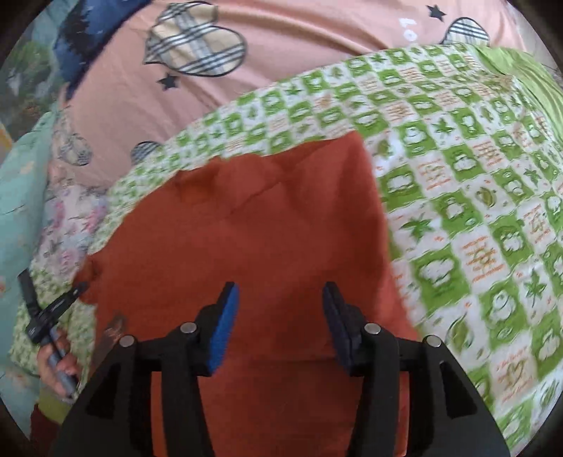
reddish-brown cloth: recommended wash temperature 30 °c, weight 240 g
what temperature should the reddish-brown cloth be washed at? it should be washed at 30 °c.
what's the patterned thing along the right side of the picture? it's a green and white checked fabric, like a quilt or bed cover.
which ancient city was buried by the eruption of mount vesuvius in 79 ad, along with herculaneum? pompeii was buried by that eruption.
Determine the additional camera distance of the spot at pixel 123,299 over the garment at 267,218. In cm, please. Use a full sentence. Behind the garment at 267,218, at a greater camera distance, sits the spot at pixel 123,299, by 4.8cm.
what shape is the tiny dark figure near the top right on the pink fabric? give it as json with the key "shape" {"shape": "star"}
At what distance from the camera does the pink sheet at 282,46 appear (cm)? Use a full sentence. The distance from the camera to the pink sheet at 282,46 is 27.3cm.
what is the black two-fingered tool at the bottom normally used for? gripping and picking things up
